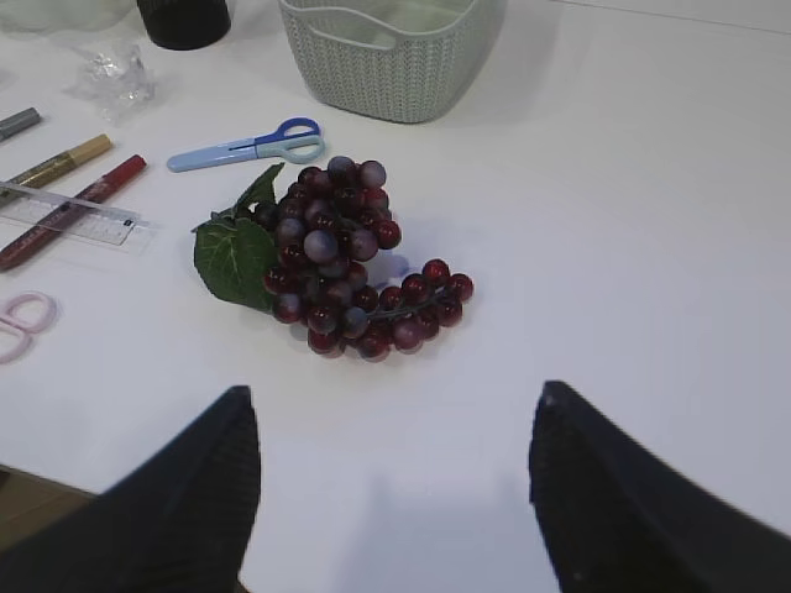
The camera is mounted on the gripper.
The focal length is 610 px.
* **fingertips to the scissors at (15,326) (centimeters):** 36
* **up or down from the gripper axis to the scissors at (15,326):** down
